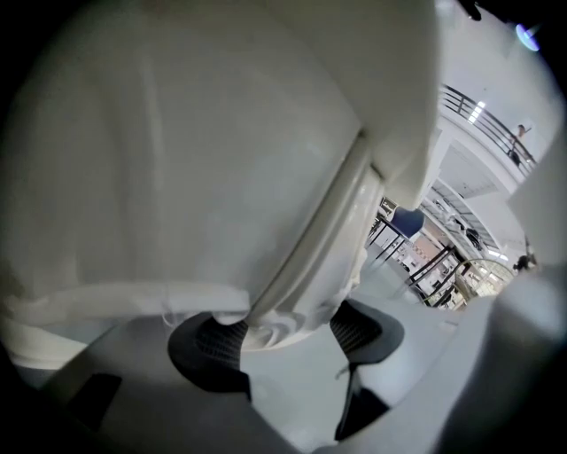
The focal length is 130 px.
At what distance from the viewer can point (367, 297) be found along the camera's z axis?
67.7 cm

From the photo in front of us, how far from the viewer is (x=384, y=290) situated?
862 millimetres

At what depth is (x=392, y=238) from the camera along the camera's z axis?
6.655 feet

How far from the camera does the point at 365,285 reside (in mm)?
788

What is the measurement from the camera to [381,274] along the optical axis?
1.100m

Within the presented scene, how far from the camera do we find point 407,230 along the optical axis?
1361 millimetres

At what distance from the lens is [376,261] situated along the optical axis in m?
1.365

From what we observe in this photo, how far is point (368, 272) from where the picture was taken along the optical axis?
0.982m

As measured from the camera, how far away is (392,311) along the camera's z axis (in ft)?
2.178
